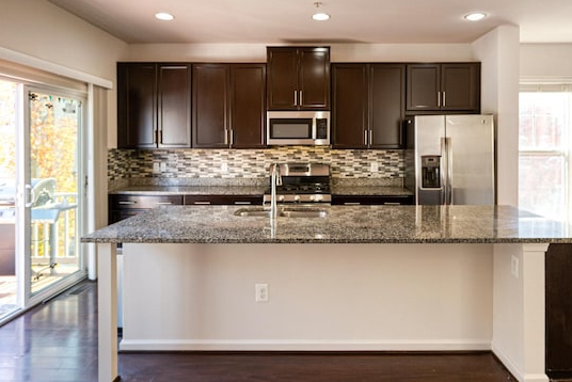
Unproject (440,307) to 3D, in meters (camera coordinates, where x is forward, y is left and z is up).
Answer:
(2.79, -0.93, -0.71)

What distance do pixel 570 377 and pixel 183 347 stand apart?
2188 millimetres

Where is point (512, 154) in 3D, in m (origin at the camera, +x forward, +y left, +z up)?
(4.58, -2.25, 0.37)

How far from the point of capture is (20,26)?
3569 millimetres

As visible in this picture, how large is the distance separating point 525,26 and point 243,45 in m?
2.93

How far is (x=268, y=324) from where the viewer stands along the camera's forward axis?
2.85m

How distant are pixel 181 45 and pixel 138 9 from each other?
1.29 meters

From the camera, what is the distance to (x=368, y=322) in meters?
2.81

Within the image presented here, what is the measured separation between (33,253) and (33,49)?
1661 mm

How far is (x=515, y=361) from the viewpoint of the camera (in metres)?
2.44

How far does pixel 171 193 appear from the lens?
4838 millimetres

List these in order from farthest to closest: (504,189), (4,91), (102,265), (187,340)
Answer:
1. (504,189)
2. (4,91)
3. (187,340)
4. (102,265)

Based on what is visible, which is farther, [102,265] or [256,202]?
[256,202]

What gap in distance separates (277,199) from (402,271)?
7.20ft

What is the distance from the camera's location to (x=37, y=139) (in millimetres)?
4050

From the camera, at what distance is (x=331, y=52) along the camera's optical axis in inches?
207

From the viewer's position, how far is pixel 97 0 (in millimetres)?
3890

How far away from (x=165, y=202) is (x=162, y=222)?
2247mm

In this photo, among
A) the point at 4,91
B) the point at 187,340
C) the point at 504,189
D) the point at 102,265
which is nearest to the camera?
the point at 102,265

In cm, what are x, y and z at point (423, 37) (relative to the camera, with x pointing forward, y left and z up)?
(498, -147, 163)

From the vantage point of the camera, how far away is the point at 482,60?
4895 millimetres

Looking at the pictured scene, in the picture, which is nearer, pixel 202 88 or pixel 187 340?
pixel 187 340

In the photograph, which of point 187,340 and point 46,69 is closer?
point 187,340
